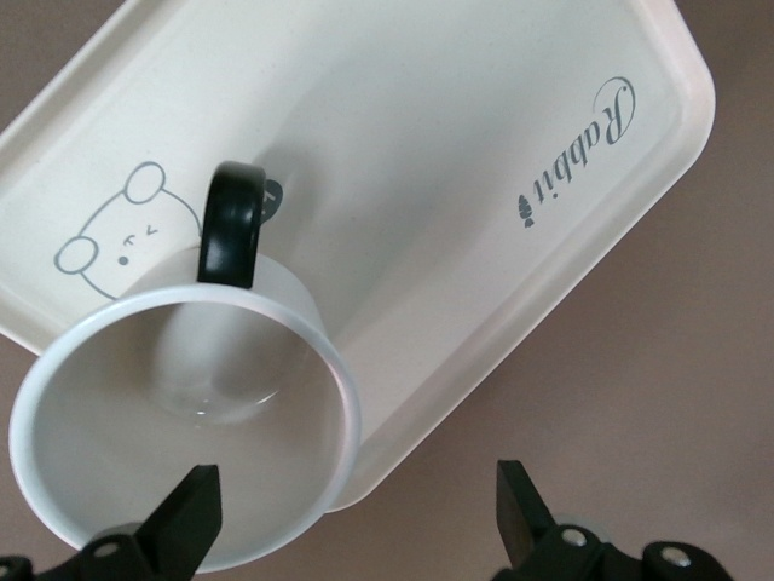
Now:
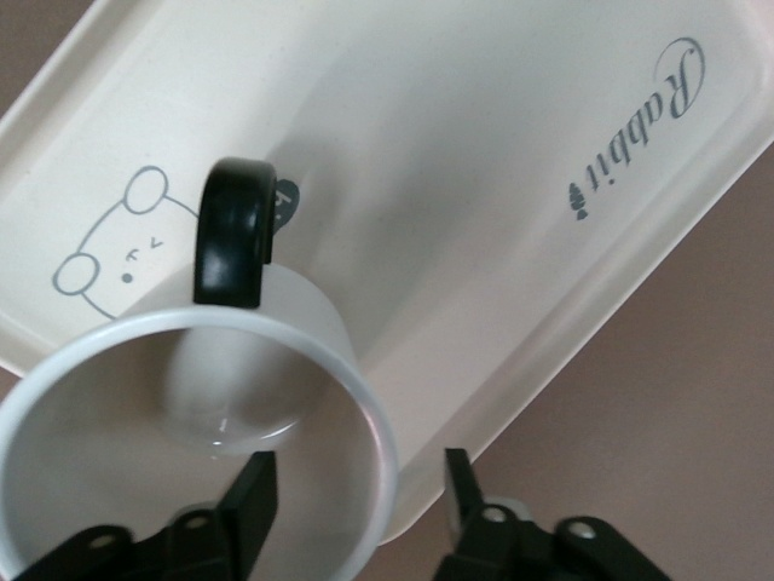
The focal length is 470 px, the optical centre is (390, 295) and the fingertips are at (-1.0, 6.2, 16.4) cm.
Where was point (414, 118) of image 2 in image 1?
[386, 131]
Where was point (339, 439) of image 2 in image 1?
[311, 411]
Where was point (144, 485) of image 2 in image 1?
[139, 444]
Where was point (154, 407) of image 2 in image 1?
[145, 378]
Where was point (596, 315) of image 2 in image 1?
[538, 311]
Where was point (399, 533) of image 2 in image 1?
[358, 498]
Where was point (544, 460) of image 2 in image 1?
[490, 438]
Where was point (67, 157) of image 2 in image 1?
[74, 150]
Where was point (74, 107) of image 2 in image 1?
[83, 105]
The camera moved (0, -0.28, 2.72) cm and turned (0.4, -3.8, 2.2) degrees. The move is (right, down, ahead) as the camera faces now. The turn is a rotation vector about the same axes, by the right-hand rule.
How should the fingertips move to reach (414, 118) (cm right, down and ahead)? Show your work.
Same point in image 1: (386, 131)
Lens distortion: small
Without the rotation = (386, 131) rotated by (-0.4, 3.8, -2.2) degrees = (411, 134)
Parallax in y = 134 - 118 = 16 px
Pixels from centre = 134 - 295 = -161 px
Depth = (focal length * move down - pixels from centre * move ahead) / parallax = (470 * (-0.28) - (-161) * 2.72) / 16 = (-131.6 - (-437.92)) / 16 = 306.32 / 16 = 19.1 cm
Right of the camera = (x - centre x) * depth / focal length = (414 - 390) * 19.1 / 470 = 1.0 cm
Down from the camera = (y - centre y) * depth / focal length = (118 - 295) * 19.1 / 470 = -7.2 cm
Offset = (right, down, depth) - fingertips = (1.0, -7.2, 19.1) - (-1.0, 6.2, 16.4) = (2.0, -13.4, 2.7) cm
Between the fingers? no
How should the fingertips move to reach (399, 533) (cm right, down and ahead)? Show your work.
Same point in image 1: (358, 498)
Lens distortion: small
Without the rotation = (358, 498) rotated by (-0.4, 3.8, -2.2) degrees = (397, 502)
Parallax in y = 502 - 533 = -31 px
Pixels from centre = 502 - 295 = 207 px
Depth = (focal length * move down - pixels from centre * move ahead) / parallax = (470 * (-0.28) - 207 * 2.72) / (-31) = (-131.6 - 563.04) / (-31) = -694.64 / (-31) = 22.4 cm
Right of the camera = (x - centre x) * depth / focal length = (399 - 390) * 22.4 / 470 = 0.4 cm
Down from the camera = (y - centre y) * depth / focal length = (533 - 295) * 22.4 / 470 = 11.3 cm
Offset = (right, down, depth) - fingertips = (0.4, 11.3, 22.4) - (-1.0, 6.2, 16.4) = (1.4, 5.1, 6.0) cm
Between the fingers? no
